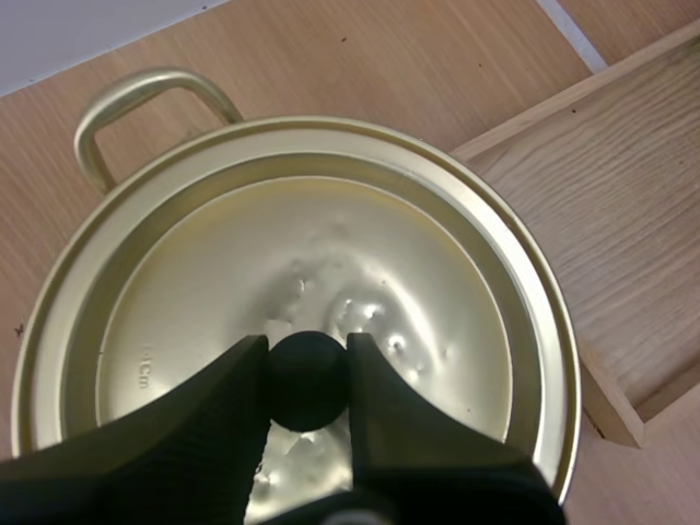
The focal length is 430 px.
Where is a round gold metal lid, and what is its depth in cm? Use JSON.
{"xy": [280, 226], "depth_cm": 14.3}
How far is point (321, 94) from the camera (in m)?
0.236
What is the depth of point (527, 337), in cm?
14.3
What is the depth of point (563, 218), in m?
0.224
